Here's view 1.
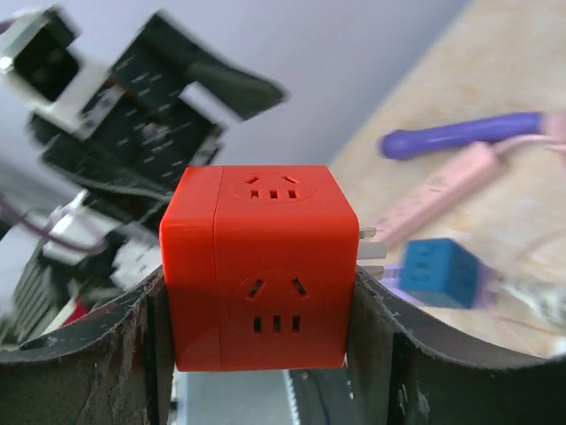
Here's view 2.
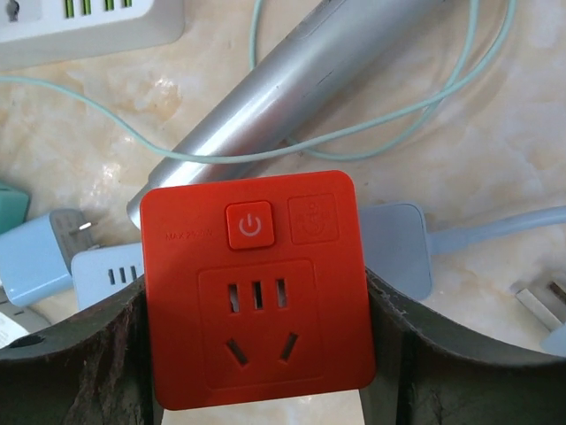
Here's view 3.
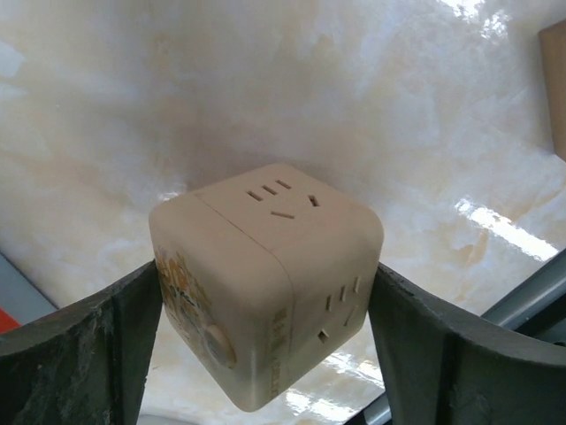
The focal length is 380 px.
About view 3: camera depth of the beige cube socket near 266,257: 102mm
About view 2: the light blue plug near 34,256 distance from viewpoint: 197mm
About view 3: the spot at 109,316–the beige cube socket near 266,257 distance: 43mm
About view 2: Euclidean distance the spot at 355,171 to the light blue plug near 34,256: 173mm
